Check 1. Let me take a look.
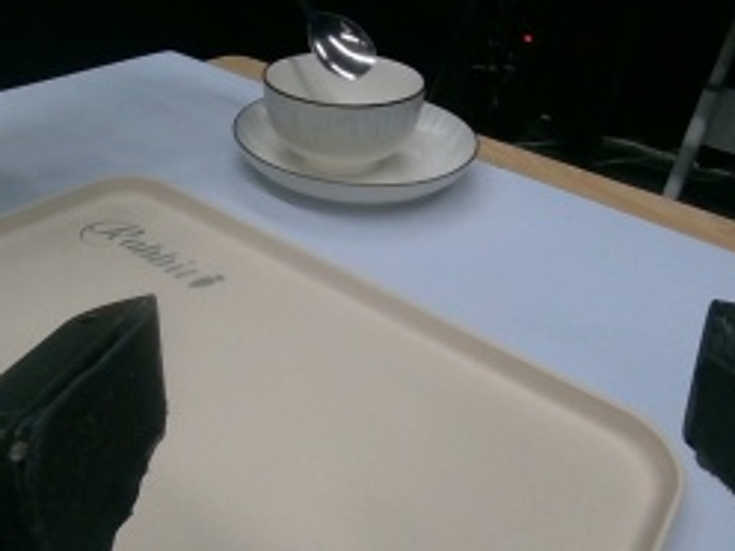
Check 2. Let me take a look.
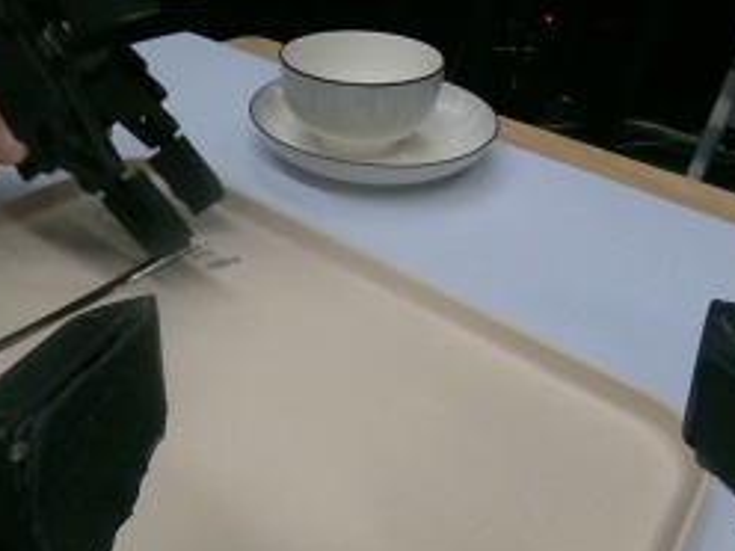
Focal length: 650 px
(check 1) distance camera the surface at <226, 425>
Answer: 0.275 m.
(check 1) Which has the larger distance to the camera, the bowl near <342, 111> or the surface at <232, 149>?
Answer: The surface at <232, 149>.
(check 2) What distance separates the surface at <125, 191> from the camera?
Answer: 0.311 m.
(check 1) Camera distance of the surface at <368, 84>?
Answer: 0.492 m.
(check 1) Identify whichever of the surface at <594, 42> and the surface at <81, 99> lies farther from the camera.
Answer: The surface at <594, 42>.
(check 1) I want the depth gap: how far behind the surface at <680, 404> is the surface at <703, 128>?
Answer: 1.300 m.
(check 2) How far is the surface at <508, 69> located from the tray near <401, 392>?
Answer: 1.853 m.
